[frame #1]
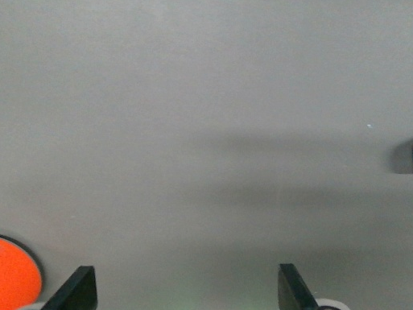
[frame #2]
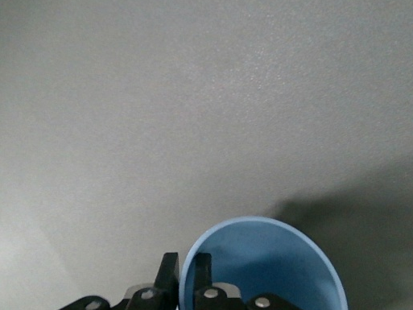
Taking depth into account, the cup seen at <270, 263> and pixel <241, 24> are 136 mm apart.
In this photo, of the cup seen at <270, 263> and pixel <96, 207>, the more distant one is pixel <96, 207>.
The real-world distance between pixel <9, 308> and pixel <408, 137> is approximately 642 mm.
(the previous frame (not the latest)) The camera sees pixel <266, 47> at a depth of 487 mm.
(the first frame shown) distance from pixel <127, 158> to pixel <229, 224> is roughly 222 mm
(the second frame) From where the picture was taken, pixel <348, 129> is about 153 mm away.
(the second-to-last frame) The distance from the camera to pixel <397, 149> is 532 mm.
